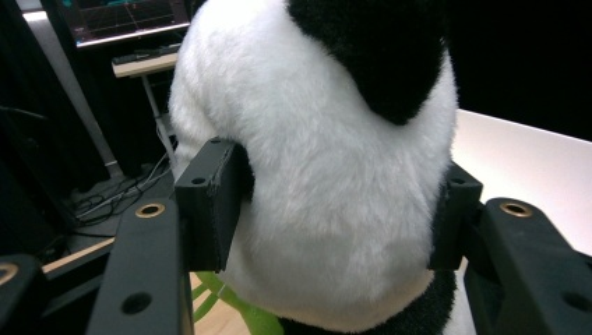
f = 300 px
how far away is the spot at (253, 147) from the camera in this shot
That's 8.4 cm.
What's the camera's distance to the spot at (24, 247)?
That's 119.4 cm.
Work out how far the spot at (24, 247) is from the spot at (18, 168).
That's roughly 31.9 cm.
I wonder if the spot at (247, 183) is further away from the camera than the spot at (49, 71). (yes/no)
no
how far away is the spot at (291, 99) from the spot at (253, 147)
1.7 cm or so.
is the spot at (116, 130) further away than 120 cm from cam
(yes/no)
yes
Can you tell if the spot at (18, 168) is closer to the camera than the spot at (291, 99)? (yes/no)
no
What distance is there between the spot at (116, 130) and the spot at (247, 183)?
210.1 cm or so.
